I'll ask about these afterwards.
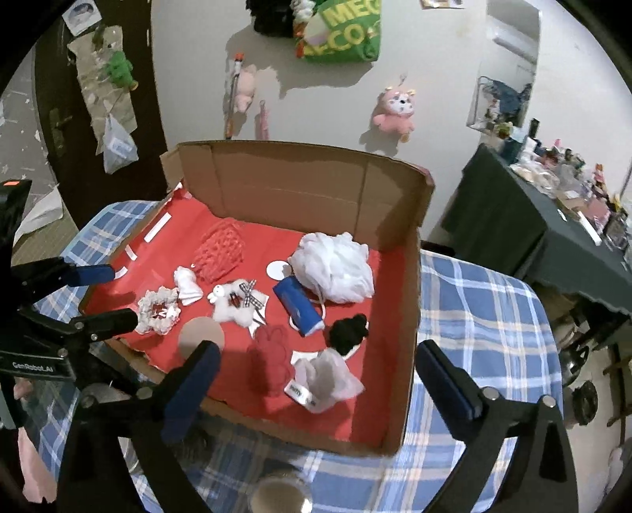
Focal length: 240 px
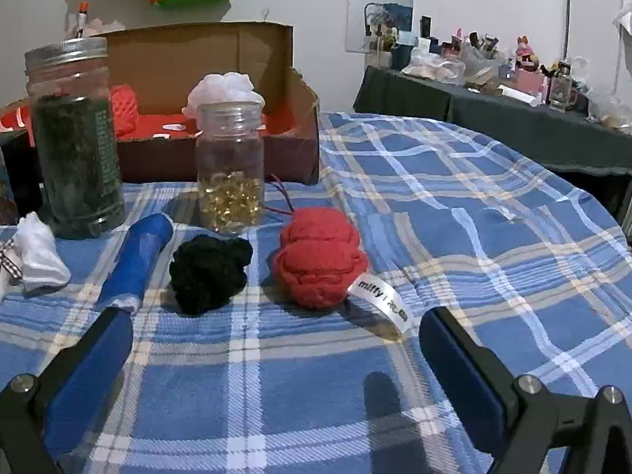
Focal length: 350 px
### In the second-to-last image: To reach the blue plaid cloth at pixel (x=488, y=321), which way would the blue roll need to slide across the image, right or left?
right

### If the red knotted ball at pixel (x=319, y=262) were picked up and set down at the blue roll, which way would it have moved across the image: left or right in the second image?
left

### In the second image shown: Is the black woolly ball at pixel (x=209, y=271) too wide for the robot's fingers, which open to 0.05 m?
no

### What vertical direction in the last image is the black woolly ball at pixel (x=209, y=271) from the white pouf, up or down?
down

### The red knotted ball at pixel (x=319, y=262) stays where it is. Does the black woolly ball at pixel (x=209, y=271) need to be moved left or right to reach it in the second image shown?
right

